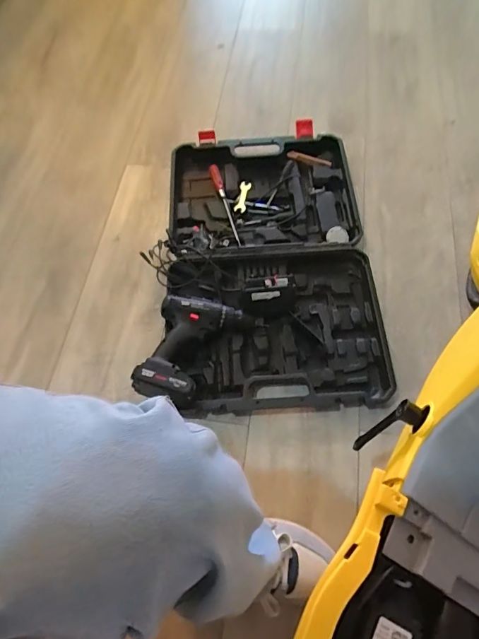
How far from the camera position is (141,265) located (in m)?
0.91

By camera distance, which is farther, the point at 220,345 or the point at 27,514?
the point at 220,345

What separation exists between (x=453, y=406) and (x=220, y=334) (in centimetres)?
43.6

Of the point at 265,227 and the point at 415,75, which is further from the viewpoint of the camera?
the point at 415,75

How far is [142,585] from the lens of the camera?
0.652 feet

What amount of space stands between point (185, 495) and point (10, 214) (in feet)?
3.29

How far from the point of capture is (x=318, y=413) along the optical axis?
0.76 metres

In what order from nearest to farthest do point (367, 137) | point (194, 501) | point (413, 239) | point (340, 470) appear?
point (194, 501) → point (340, 470) → point (413, 239) → point (367, 137)

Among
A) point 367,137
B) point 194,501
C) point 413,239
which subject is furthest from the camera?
point 367,137

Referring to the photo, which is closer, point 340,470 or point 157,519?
point 157,519

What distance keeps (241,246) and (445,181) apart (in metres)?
0.52

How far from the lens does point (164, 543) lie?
0.20m

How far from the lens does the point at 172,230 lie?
2.983 feet

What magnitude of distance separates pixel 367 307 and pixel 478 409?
41.5cm

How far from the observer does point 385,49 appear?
3.869 ft

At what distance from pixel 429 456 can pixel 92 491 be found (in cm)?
37.1

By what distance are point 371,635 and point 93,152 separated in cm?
116.9

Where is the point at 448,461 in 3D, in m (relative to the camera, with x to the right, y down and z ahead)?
(0.216, 0.146, 0.427)

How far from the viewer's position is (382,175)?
0.99 m

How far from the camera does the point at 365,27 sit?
120.6 centimetres

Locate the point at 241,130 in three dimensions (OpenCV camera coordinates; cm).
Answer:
(0.5, -53.1, 116.1)

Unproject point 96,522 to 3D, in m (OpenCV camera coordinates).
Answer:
(-0.066, 0.094, 0.192)

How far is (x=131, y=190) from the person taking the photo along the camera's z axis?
100.6 cm
